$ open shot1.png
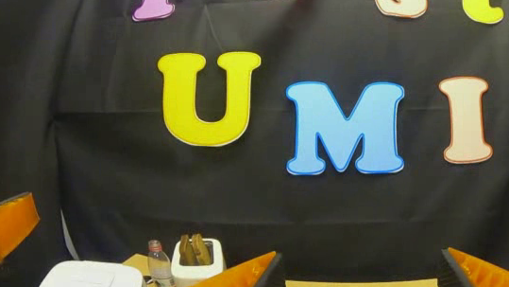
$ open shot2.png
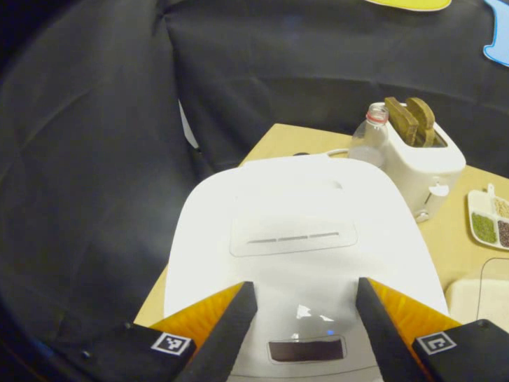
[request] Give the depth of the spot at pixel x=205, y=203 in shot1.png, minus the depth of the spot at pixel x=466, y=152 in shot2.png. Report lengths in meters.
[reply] 0.461 metres.
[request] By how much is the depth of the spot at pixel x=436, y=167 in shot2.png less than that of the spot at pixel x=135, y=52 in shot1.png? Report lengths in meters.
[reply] 0.731 metres.
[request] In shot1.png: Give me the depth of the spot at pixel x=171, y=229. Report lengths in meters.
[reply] 0.969 metres.
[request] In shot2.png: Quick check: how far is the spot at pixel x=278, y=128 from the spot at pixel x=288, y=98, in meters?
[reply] 0.116 metres.
